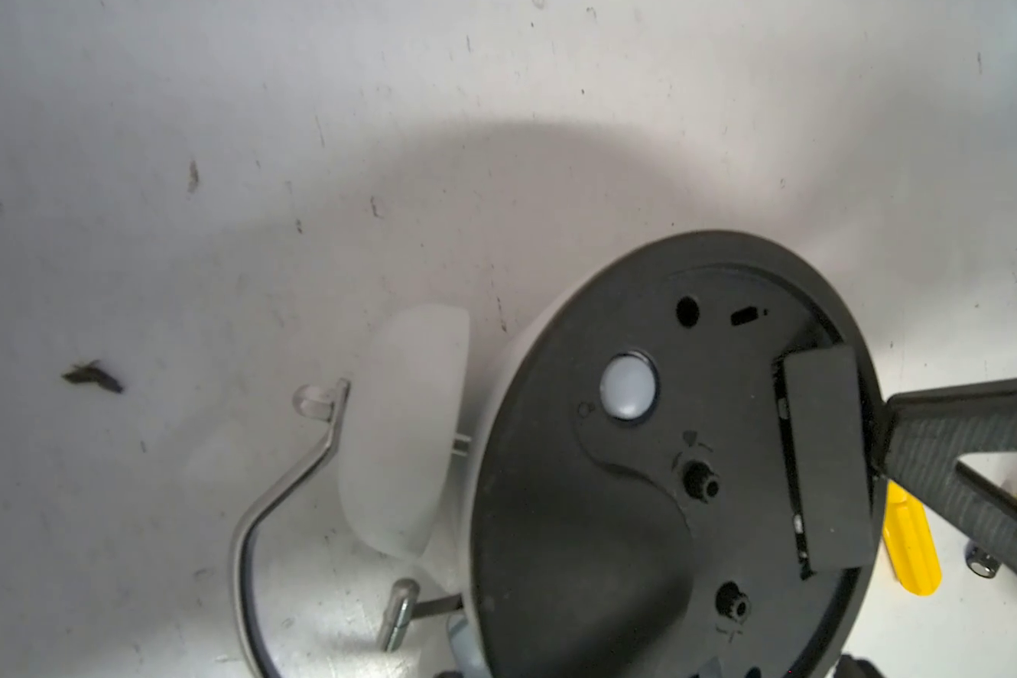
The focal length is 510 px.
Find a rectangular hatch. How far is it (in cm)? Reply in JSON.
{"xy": [821, 459], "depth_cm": 13.0}
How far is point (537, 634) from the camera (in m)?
0.101
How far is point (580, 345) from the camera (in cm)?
10.5
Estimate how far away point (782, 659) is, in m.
0.136
